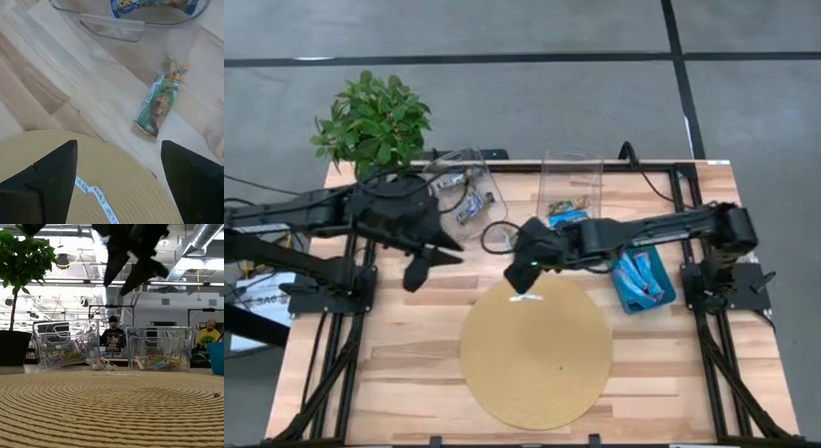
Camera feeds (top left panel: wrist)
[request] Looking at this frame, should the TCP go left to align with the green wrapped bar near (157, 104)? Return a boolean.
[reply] false
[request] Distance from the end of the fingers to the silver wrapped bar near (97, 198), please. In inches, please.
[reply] roughly 6.8 inches
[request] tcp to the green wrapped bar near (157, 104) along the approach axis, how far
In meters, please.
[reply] Around 0.161 meters forward.
